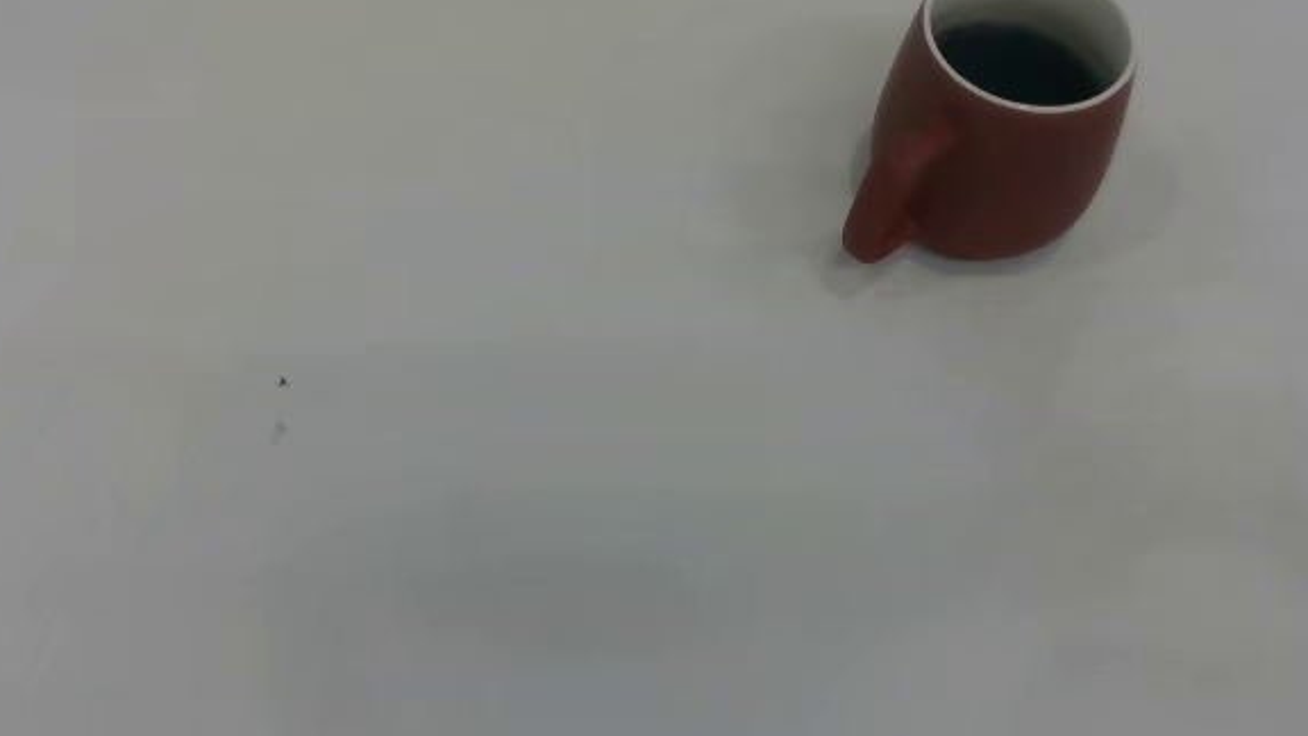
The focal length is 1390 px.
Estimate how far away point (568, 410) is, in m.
0.54
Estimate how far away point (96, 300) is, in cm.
55.6
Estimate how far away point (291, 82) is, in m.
0.61
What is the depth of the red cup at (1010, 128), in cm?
51.4
